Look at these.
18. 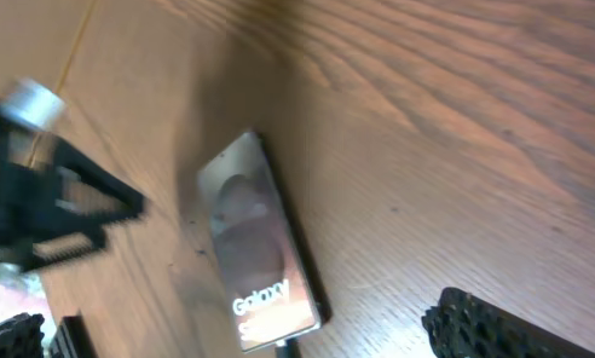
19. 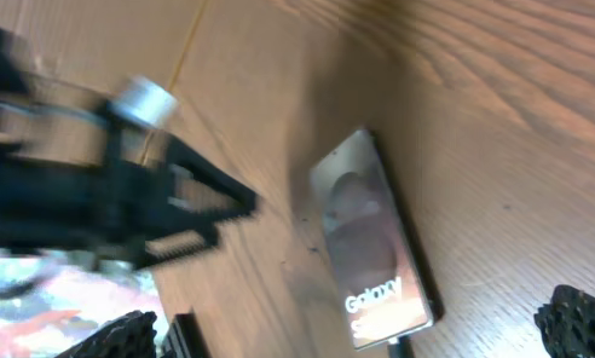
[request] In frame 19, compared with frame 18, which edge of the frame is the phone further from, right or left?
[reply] left
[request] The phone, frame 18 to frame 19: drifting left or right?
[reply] right
